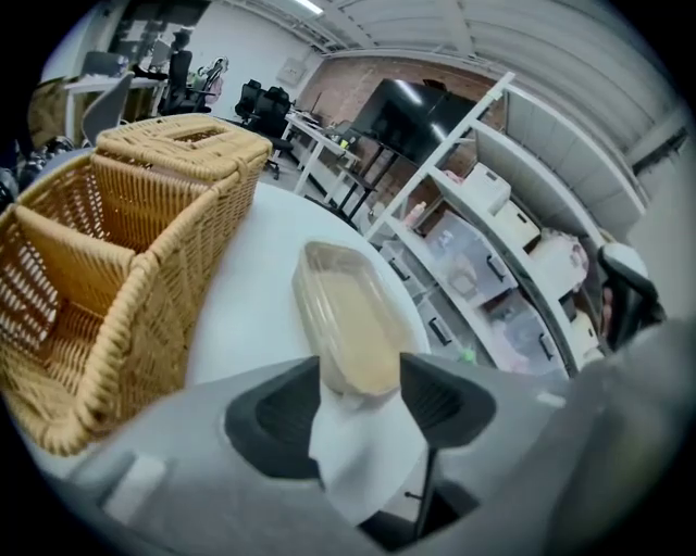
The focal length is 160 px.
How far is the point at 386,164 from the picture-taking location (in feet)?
4.316

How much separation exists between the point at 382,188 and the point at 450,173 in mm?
932

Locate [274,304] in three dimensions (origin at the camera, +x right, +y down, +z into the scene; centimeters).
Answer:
(-8.1, 2.7, 15.3)

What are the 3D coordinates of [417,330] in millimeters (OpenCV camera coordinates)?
(107, 93, 268)

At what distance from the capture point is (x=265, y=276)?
166 millimetres

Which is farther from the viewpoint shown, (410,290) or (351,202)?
(351,202)

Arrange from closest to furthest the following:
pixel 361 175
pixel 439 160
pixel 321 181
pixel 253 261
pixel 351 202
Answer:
pixel 253 261 < pixel 439 160 < pixel 361 175 < pixel 351 202 < pixel 321 181

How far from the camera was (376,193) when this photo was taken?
1732 mm

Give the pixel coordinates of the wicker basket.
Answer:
(120,261)

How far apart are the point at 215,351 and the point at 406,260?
1232mm

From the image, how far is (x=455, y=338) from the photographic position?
2.497 ft

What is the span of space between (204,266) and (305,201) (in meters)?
0.278

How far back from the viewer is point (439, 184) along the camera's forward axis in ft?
2.871

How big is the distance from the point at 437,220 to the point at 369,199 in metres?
0.829

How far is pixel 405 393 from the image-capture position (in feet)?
0.277

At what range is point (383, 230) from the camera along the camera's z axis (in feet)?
4.472

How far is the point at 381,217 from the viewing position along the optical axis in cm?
107.1

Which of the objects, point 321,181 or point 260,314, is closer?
point 260,314
